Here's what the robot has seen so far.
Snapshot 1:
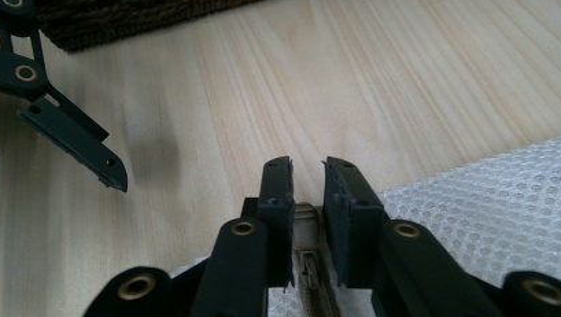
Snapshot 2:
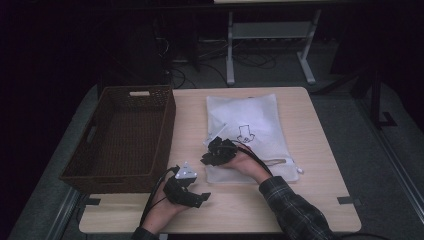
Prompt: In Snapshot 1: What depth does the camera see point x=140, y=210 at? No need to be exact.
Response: 0.13 m

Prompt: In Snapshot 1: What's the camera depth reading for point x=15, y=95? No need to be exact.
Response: 0.10 m

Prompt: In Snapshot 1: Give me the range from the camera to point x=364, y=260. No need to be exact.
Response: 0.07 m

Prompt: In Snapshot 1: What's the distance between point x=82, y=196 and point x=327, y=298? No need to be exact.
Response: 0.12 m

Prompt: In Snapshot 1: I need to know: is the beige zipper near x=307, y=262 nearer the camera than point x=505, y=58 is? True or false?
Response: true

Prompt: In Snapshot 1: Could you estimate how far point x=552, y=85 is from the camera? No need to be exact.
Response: 0.14 m

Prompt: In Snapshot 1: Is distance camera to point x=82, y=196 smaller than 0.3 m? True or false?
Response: true

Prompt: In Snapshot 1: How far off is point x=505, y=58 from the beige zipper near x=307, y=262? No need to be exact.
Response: 0.15 m

